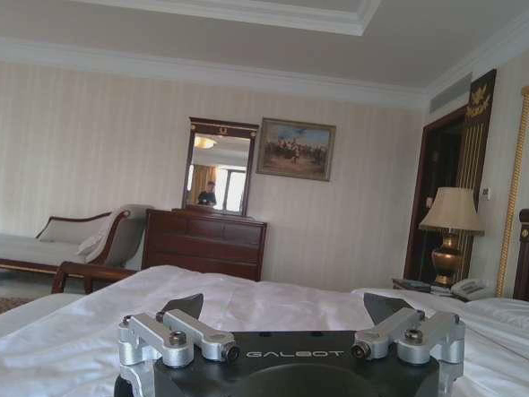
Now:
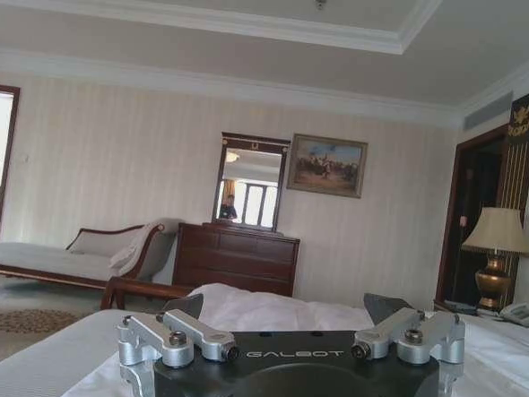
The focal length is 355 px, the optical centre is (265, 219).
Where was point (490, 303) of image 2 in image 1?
[445, 280]
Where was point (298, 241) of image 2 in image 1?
[265, 225]
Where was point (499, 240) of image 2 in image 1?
[453, 219]
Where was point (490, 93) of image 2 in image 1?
[453, 75]
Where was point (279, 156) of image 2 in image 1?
[247, 141]
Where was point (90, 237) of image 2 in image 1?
[60, 225]
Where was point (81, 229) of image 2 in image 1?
[50, 218]
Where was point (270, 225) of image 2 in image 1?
[239, 209]
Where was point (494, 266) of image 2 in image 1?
[448, 244]
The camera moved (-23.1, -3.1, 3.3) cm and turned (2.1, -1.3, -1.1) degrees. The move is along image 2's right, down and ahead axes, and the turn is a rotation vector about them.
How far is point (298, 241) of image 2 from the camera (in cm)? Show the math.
Same point in image 1: (265, 225)
Lens distortion: small
Without the rotation = (265, 225) rotated by (-2.1, 1.3, 1.1) degrees = (273, 238)
Parallax in x = 273 − 298 = -25 px
Pixels from centre = 273 − 265 = 8 px
Depth = (focal length × move right − pixels from centre × move ahead) ÷ parallax = (355 × (-23.1) − 8 × 3.3) ÷ (-25) = (-8200.5 − 26.4) ÷ (-25) = -8226.9 ÷ (-25) = 329.1 cm
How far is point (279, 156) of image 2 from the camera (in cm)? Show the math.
Same point in image 1: (247, 141)
Lens distortion: small
Without the rotation = (247, 141) rotated by (-2.1, 1.3, 1.1) degrees = (257, 154)
Parallax in x = 257 − 279 = -22 px
Pixels from centre = 257 − 265 = -8 px
Depth = (focal length × move right − pixels from centre × move ahead) ÷ parallax = (355 × (-23.1) − (-8) × 3.3) ÷ (-22) = (-8200.5 − (-26.4)) ÷ (-22) = -8174.1 ÷ (-22) = 371.6 cm
